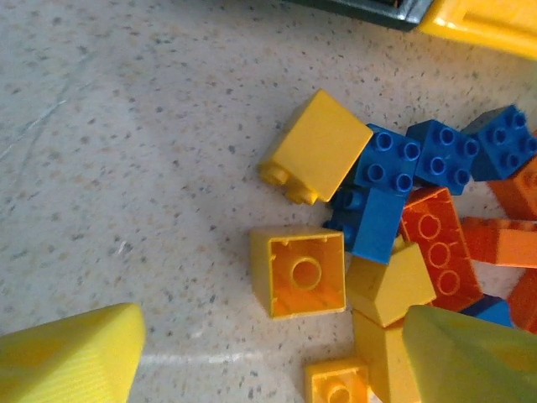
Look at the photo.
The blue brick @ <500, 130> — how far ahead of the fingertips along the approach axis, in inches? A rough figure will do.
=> The blue brick @ <500, 130> is 4 inches ahead.
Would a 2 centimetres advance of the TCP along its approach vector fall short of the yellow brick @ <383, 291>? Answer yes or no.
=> yes
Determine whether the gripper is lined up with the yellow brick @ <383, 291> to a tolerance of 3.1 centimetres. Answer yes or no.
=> no
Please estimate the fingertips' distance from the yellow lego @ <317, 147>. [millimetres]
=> I'd put it at 76 millimetres.
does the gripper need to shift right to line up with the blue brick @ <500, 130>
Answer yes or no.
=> yes
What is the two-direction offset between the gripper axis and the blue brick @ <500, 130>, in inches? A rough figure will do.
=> You'd move 5 inches right and 1 inch up.
